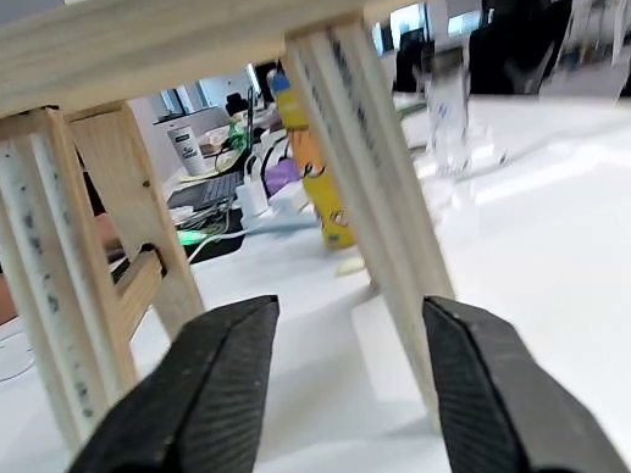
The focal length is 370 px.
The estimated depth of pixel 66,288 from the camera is 16 centimetres.
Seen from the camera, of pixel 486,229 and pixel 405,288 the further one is pixel 486,229.
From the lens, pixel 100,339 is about 16 centimetres away.
